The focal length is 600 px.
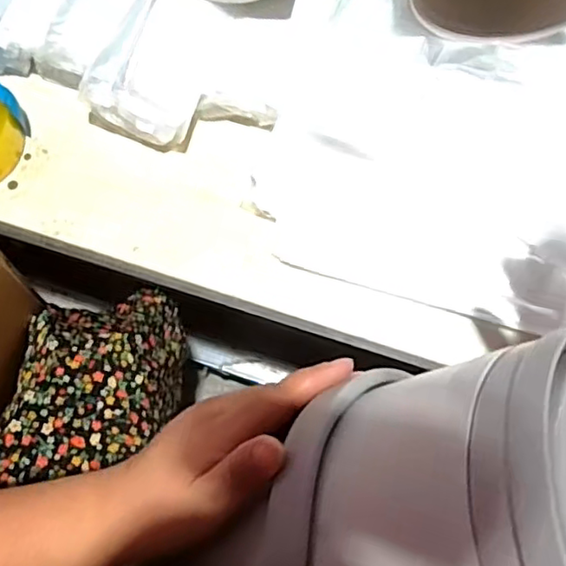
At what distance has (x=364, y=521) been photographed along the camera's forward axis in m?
0.237

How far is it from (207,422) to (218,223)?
10.65 inches

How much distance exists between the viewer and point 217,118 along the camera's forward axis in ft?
1.883

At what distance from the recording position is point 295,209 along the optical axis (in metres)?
0.536

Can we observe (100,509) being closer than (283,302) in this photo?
Yes

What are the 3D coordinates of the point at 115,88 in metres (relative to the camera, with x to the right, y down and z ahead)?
(-0.148, -0.172, 0.511)

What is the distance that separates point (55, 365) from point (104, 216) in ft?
0.461

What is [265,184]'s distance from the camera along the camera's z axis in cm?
53.5

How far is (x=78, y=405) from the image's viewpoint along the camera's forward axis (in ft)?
1.585

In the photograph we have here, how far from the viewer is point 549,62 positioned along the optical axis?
56.0 cm

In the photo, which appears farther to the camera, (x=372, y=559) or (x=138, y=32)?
(x=138, y=32)

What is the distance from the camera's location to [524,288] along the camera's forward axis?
52.7cm

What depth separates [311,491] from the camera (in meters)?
0.261

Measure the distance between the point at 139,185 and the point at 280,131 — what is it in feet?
0.462

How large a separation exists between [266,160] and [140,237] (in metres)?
0.133

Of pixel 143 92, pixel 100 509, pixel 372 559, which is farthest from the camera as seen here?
pixel 143 92

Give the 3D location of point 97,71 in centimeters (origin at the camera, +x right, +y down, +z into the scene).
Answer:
(-16.8, -19.1, 52.1)

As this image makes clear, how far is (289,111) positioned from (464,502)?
0.416 m

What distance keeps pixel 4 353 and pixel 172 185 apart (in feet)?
0.695

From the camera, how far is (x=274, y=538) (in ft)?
0.875

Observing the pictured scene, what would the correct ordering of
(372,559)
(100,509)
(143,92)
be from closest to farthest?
(372,559) < (100,509) < (143,92)

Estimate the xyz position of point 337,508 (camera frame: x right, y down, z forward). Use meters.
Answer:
(0.021, 0.090, 0.251)

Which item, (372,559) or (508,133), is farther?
(508,133)
